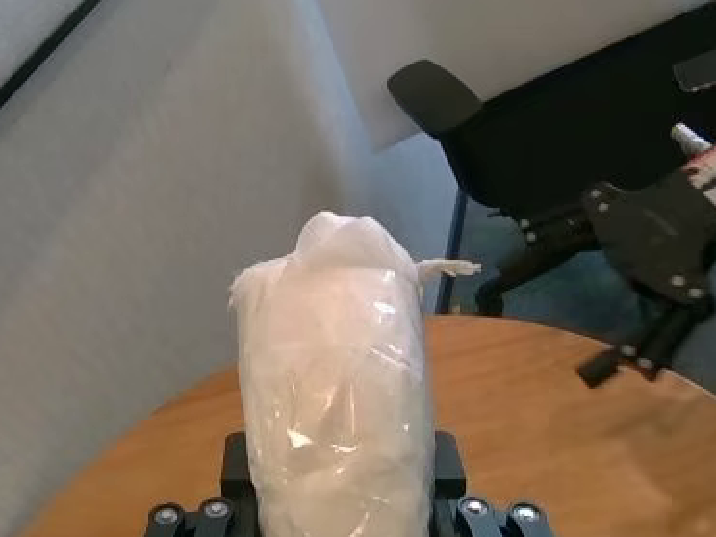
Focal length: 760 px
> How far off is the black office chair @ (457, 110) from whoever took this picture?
106.0 cm
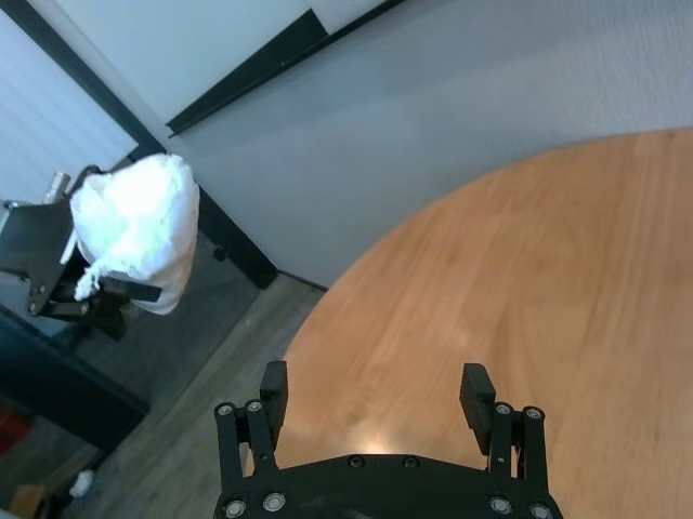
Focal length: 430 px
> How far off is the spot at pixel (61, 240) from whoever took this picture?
23.0 cm
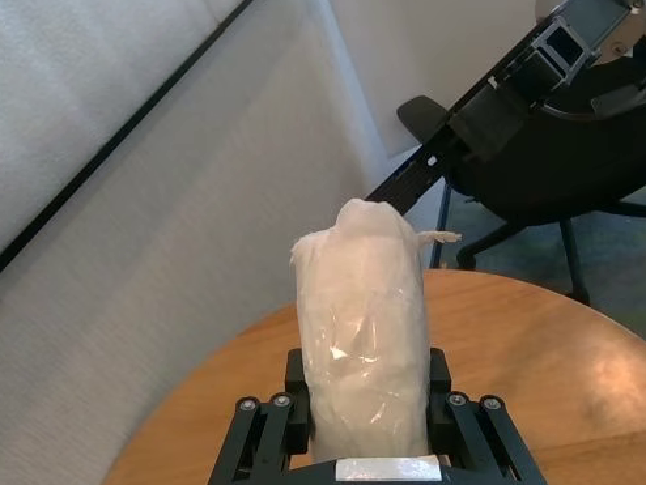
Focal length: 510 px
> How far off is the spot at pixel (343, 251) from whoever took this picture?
16.4 cm
